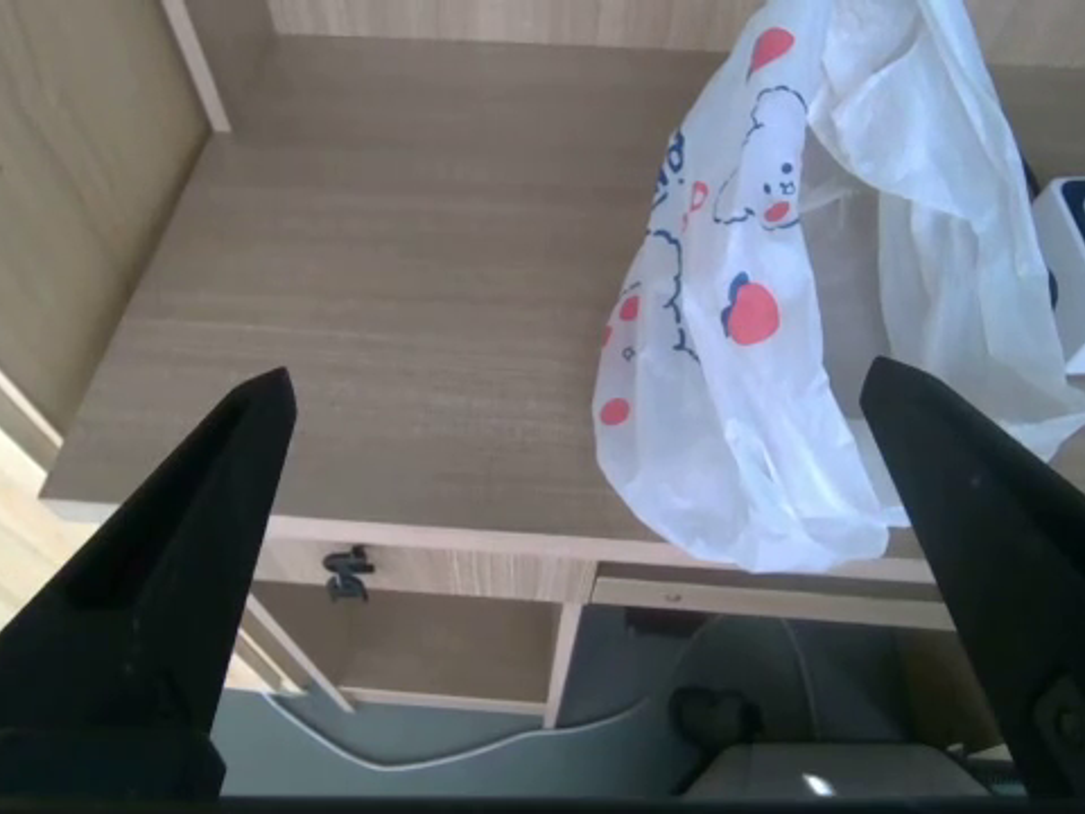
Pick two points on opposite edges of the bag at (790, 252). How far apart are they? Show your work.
Physical size ≈ 25.0 cm
Edge pixels: (728, 58), (885, 547)
Apparent size = √((885 - 728)² + (547 - 58)²) = 514 px
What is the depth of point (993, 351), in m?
0.430
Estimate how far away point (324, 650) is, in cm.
87.2
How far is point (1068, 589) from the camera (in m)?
0.081
